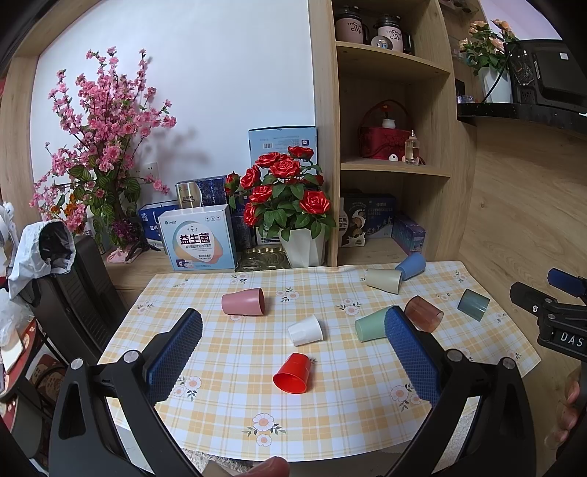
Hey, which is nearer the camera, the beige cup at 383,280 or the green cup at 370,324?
The green cup.
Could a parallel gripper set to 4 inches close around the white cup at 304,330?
Yes.
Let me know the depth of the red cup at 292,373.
355 millimeters.
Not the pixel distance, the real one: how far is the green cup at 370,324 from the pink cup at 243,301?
313 millimeters.
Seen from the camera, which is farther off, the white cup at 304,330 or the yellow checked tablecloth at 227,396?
The white cup.
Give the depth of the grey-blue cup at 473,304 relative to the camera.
469 millimeters.
